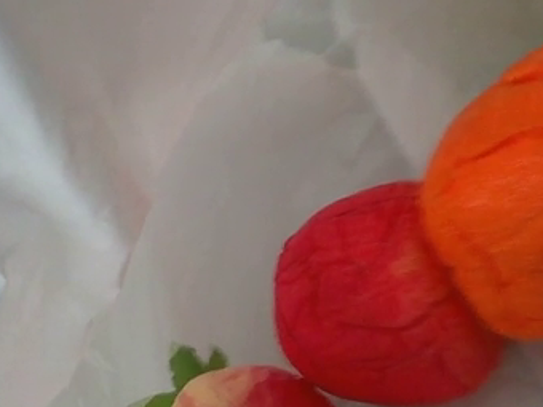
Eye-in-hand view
Question: Give me the range from the camera to the red apple at (384,294). Roughly is fine.
Answer: 0.15 metres.

Question: Can you tell if the surface at (241,374) is closer to the camera than the surface at (486,35)? (Y/N)
Answer: Y.

Question: If I'm looking through this camera, how far away is the surface at (77,350)? Roughly is fine.
Answer: 0.31 metres.

Question: Compute the norm of the vector from the red apple at (384,294) to the surface at (364,332). Roughly is fine.
Answer: 0.01 metres.

Question: What distance is the surface at (463,39) from the camera at? Roughly is fine.
Answer: 0.24 metres.

Question: Given the surface at (492,21) and the surface at (497,240), return the one closer to the camera.
Answer: The surface at (497,240).

